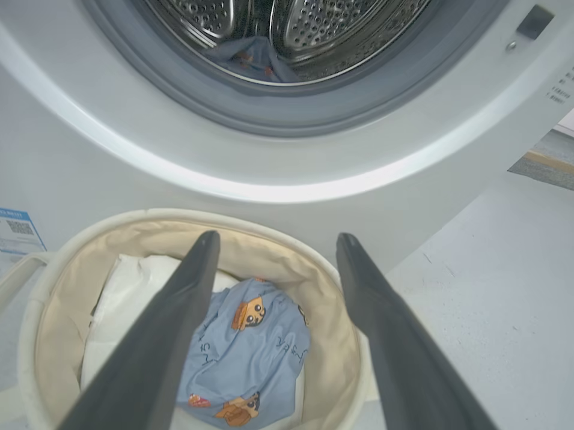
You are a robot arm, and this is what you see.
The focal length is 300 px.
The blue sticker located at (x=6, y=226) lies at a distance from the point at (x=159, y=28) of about 32.9 cm.
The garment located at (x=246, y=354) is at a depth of 29.4 cm.
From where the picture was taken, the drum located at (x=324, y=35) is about 51.5 cm away.
